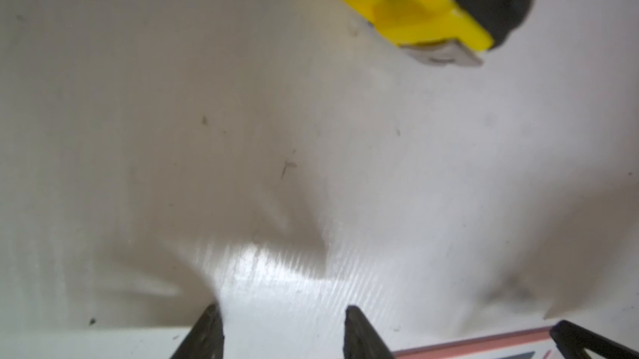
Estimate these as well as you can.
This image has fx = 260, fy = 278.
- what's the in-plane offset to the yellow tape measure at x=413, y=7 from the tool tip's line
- Adjust 2.9 centimeters right and 9.4 centimeters up.
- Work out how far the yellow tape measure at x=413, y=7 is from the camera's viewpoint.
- Its depth is about 5.7 centimeters.
